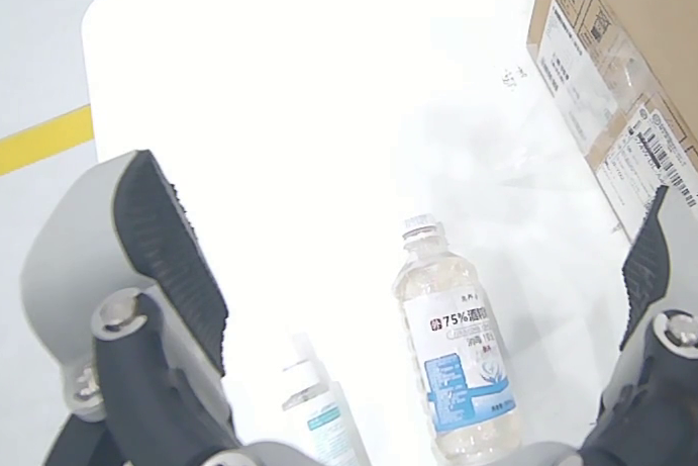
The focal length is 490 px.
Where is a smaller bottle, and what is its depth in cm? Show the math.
Pixel: (315, 408)
Endpoints: (289, 422), (343, 401)
Size in the image = sqrt((343 - 289)^2 + (422 - 401)^2) = 58 px
Actual size: about 4.3 cm
Distance from the camera = focal length * actual size / size in the image = 490 * 4.3 / 58 = 36.3 cm
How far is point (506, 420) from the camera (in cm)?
31.9
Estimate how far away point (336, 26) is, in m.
0.499
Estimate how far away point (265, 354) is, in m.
0.402
